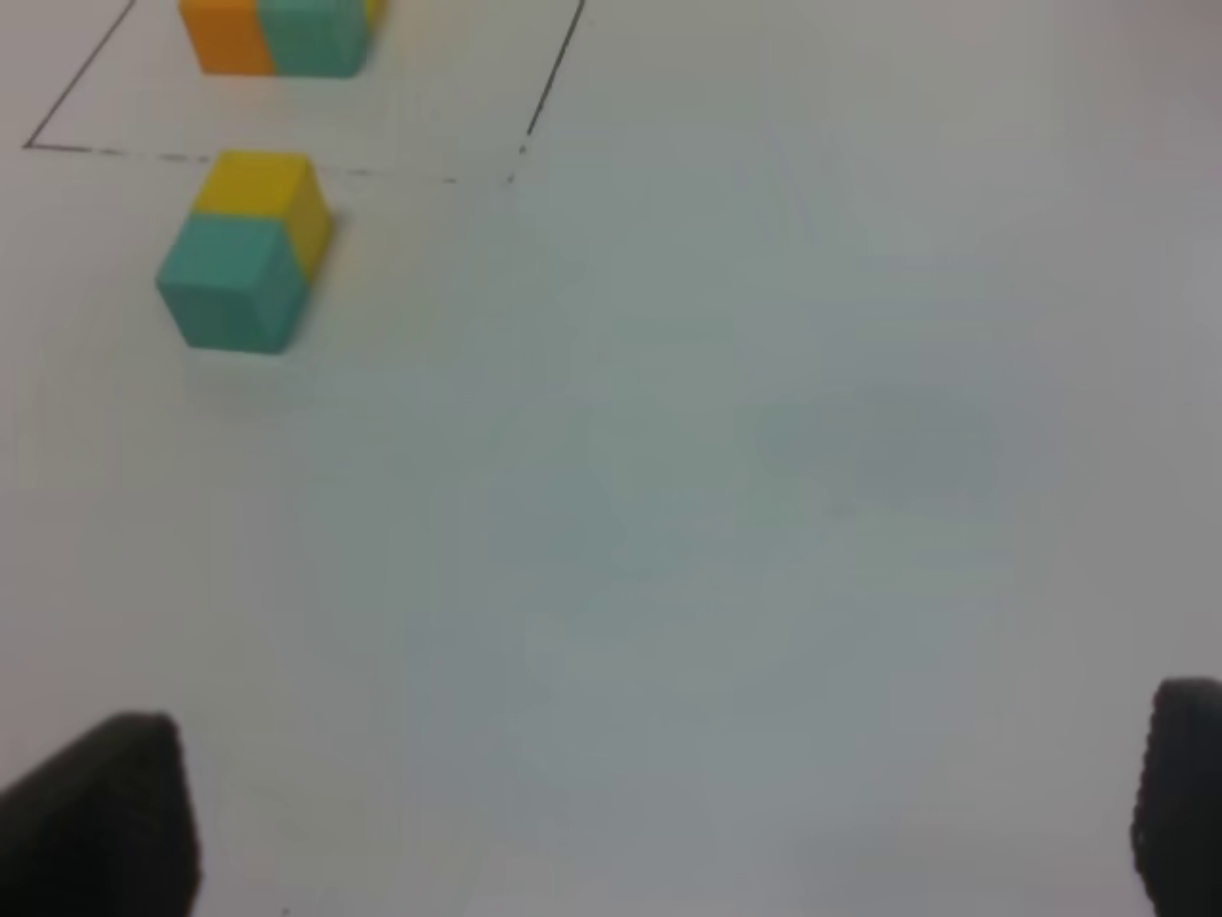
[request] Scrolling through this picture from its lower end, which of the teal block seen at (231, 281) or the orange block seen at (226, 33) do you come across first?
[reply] the teal block
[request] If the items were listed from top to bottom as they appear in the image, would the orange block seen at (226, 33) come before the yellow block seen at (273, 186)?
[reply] yes
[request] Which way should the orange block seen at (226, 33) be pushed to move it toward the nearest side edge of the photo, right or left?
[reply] left
